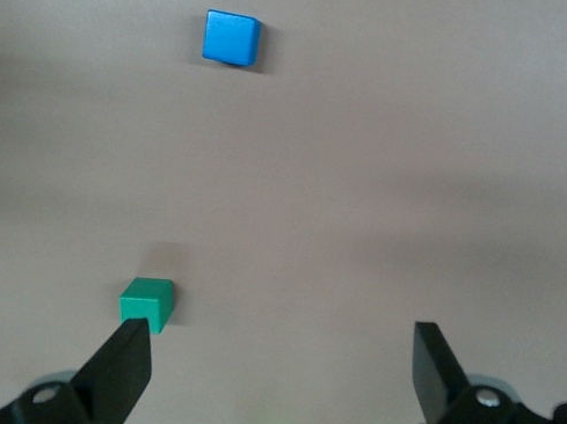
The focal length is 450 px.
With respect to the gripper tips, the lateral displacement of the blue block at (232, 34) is 2.9 in left.
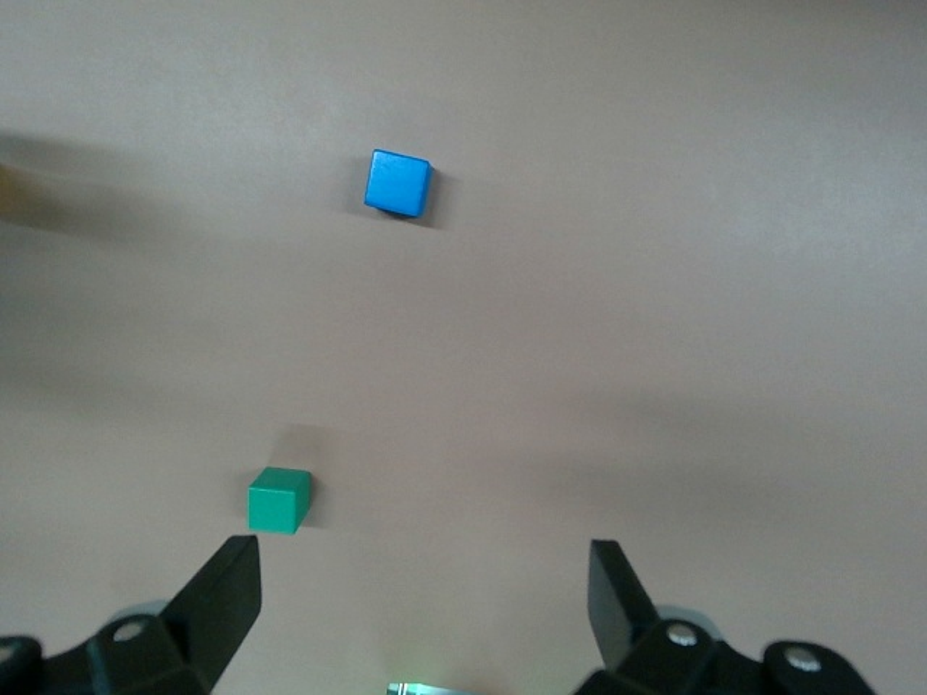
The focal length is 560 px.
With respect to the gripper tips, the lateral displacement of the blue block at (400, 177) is 1.8 in left.
